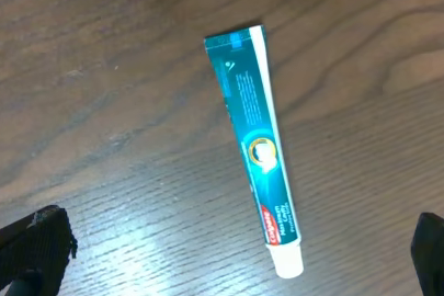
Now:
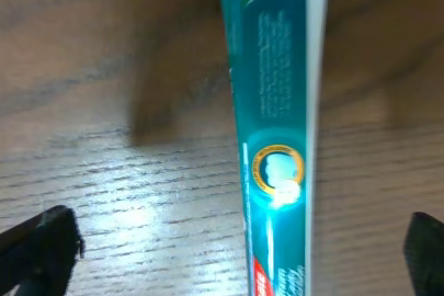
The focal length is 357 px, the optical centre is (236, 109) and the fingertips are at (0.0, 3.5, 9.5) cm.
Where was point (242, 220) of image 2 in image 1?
[248, 187]
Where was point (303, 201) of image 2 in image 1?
[279, 166]
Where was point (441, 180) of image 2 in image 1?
[354, 142]
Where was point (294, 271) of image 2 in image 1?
[283, 205]
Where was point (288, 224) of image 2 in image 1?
[274, 180]
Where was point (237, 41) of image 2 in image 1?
[227, 89]
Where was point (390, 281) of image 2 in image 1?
[344, 208]
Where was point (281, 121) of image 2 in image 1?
[258, 126]
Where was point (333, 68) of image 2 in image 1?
[279, 93]
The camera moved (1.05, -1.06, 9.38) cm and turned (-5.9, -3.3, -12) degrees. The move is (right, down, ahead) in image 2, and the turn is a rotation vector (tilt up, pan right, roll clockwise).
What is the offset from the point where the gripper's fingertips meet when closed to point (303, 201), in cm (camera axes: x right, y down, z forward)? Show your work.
Match in image 1: (279, 166)
Lens distortion: small
With the camera's turn undone = (279, 166) rotated by (5.9, 3.3, 12) degrees = (290, 139)
Parallax in y = 139 - 201 = -62 px
Pixels from centre = 139 - 109 = 30 px
Depth = (focal length · move down - pixels from centre · move ahead) / parallax = (357 · (-1.06) - 30 · 9.38) / (-62) = (-378.42 - 281.4) / (-62) = -659.82 / (-62) = 10.6 cm
Right of the camera = (x - centre x) · depth / focal length = (303 - 236) · 10.6 / 357 = 2.0 cm
Down from the camera = (y - centre y) · depth / focal length = (201 - 109) · 10.6 / 357 = 2.7 cm
Offset = (right, down, depth) - fingertips = (2.0, 2.7, 10.6) - (0.0, 3.5, 9.5) = (2.0, -0.8, 1.1) cm
Between the fingers? maybe
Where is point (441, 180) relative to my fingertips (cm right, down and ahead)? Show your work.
Match in image 1: (354, 142)
Lens distortion: small
With the camera's turn undone = (354, 142) rotated by (5.9, 3.3, 12) degrees = (370, 132)
Parallax in x = 370 - 441 = -71 px
Pixels from centre = 370 - 236 = 134 px
Depth = (focal length · move right - pixels from centre · move ahead) / parallax = (357 · 1.05 - 134 · 9.38) / (-71) = (374.85 - 1256.92) / (-71) = -882.07 / (-71) = 12.4 cm
Right of the camera = (x - centre x) · depth / focal length = (441 - 236) · 12.4 / 357 = 7.1 cm
Down from the camera = (y - centre y) · depth / focal length = (180 - 109) · 12.4 / 357 = 2.5 cm
Offset = (right, down, depth) - fingertips = (7.1, 2.5, 12.4) - (0.0, 3.5, 9.5) = (7.1, -1.0, 2.9) cm
Between the fingers? no
